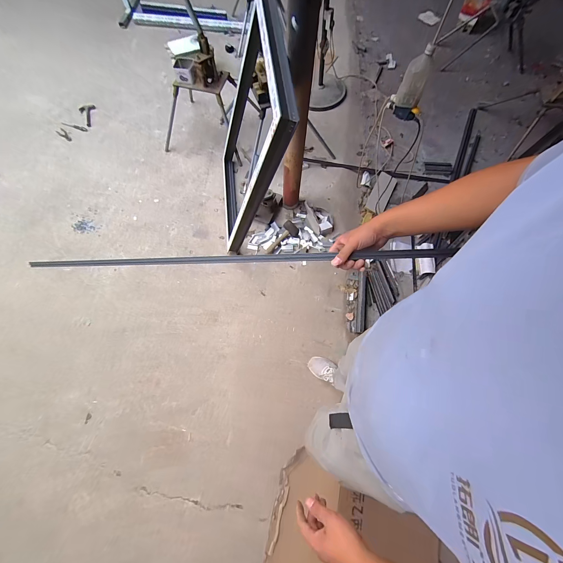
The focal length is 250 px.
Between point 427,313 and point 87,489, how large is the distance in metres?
1.77

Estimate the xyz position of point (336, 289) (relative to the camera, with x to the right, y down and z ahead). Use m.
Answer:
(0.333, 0.048, 1.531)

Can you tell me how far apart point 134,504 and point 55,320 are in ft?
3.52

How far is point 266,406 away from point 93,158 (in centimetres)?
214.4

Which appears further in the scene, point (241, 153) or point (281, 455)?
point (241, 153)

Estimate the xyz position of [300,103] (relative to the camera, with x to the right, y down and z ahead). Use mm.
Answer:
(87, -835, 1185)

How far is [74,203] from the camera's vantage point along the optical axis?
175.8cm

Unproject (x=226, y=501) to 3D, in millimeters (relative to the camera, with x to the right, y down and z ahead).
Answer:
(-262, 1050, 1203)

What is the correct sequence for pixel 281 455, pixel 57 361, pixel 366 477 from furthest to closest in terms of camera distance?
pixel 57 361 > pixel 281 455 > pixel 366 477

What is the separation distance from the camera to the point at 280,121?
82.3 centimetres

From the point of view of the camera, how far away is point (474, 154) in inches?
82.91

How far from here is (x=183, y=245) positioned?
5.499ft

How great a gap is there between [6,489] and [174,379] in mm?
890

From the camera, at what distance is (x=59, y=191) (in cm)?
177.9

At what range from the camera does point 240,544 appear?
1.14 metres

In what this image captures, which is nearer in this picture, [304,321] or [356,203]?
[304,321]

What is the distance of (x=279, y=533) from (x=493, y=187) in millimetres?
1530

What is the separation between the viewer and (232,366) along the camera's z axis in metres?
1.41

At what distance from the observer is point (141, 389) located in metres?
1.37

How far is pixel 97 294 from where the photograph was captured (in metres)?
1.54

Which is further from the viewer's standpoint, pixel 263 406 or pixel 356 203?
pixel 356 203

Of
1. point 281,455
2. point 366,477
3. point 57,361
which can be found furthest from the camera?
point 57,361

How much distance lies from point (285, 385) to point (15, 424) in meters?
1.42
